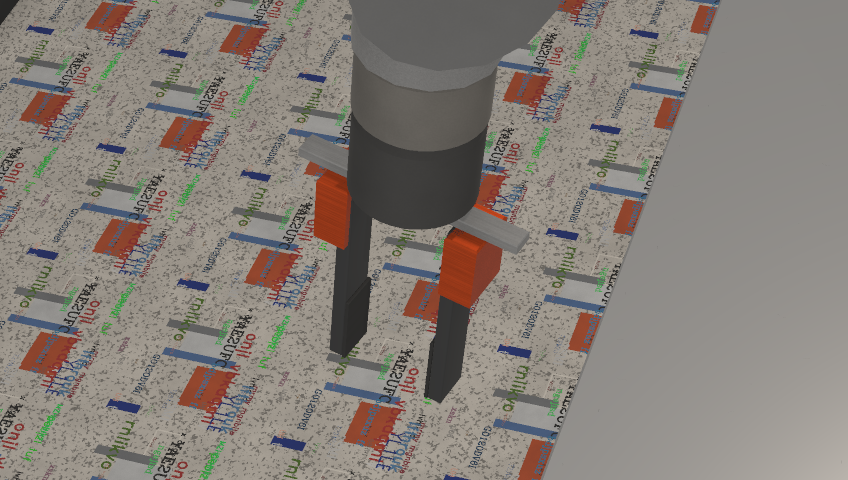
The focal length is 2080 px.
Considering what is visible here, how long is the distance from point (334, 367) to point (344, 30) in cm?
70.0

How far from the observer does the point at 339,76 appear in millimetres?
3105

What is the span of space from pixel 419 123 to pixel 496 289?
183.3 centimetres

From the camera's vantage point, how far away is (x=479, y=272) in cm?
101.1

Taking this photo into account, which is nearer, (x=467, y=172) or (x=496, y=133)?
(x=467, y=172)

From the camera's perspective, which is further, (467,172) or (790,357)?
(790,357)

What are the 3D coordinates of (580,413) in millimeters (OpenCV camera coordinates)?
(105, 117, 1396)

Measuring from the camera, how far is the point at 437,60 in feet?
2.92

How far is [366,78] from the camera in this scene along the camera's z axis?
0.94 meters

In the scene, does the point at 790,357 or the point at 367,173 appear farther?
the point at 790,357

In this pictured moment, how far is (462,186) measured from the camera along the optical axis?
980mm

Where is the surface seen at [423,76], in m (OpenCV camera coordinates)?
(0.000, -0.072, 0.917)

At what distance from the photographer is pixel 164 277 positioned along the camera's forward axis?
9.241 ft

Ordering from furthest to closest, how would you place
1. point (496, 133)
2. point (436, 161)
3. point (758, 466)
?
point (496, 133)
point (758, 466)
point (436, 161)

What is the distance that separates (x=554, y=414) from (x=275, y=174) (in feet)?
1.97

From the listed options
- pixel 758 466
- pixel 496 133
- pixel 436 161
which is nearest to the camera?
pixel 436 161

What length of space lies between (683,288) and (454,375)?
0.42m

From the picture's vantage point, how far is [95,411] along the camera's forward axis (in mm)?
2648

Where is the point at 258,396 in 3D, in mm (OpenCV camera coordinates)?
(-211, 200, 2651)

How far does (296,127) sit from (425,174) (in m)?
2.08

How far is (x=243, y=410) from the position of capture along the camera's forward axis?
2.63 m

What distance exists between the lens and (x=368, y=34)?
874mm

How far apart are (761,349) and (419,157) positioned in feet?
1.77
